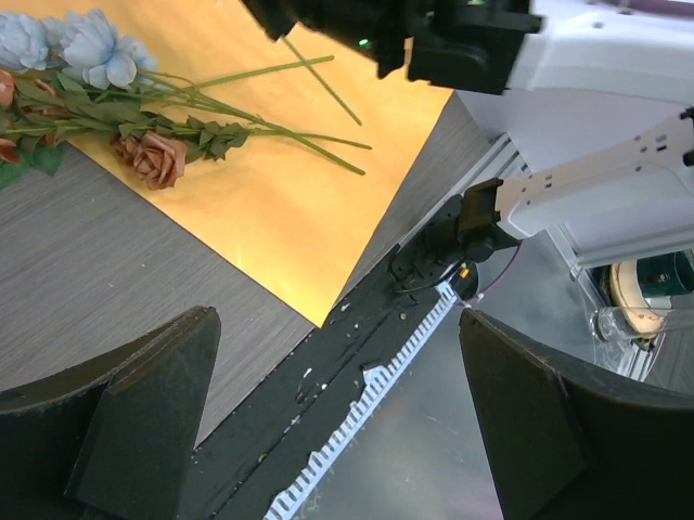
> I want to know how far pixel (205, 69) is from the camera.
Pixel (205, 69) sits about 498 millimeters away.
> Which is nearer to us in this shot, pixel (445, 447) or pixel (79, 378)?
Closer: pixel (79, 378)
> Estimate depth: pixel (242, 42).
It's about 532 millimeters away.
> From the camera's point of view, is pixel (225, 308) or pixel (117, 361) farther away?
Farther: pixel (225, 308)
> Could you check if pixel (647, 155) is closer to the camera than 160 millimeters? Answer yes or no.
No
